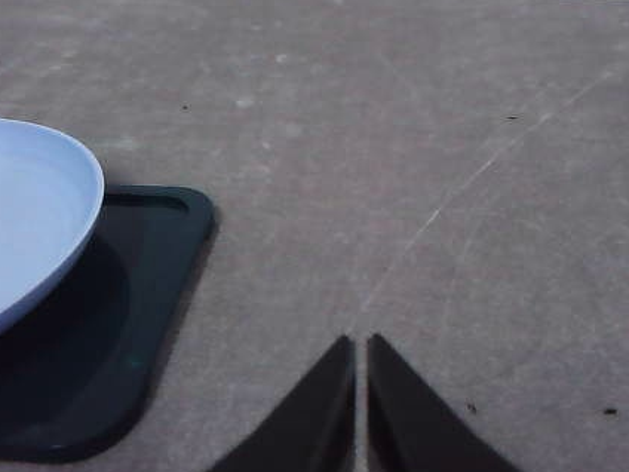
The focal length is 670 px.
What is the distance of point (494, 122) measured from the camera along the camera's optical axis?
1.480ft

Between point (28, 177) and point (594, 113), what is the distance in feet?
1.199

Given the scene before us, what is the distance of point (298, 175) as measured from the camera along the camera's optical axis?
0.397 metres

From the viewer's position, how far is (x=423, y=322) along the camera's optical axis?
0.298m

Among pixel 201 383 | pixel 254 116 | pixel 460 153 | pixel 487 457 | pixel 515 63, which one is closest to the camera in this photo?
pixel 487 457

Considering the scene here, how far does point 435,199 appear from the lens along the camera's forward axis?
14.78 inches

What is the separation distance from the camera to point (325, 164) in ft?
1.339

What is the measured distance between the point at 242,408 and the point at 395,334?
7.2cm

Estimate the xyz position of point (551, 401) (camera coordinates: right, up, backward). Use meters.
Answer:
(0.093, -0.065, -0.263)

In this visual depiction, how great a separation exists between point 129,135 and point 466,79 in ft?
0.832

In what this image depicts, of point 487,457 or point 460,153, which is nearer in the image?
point 487,457

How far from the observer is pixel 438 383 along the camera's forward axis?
27.1 centimetres

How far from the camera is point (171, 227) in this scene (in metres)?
0.350

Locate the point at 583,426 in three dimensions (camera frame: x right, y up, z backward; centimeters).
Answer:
(10.2, -7.2, -25.3)

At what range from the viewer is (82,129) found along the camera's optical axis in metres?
0.445

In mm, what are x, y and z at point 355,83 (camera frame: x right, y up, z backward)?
(31, 115, -502)

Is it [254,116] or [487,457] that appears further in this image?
[254,116]

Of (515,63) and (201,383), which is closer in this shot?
(201,383)

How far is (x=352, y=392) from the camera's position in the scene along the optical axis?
104mm

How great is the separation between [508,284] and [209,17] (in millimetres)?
424

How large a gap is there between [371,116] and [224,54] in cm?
15.9

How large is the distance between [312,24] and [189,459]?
451 mm

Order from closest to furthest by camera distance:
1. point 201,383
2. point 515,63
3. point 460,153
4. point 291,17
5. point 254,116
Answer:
point 201,383 < point 460,153 < point 254,116 < point 515,63 < point 291,17
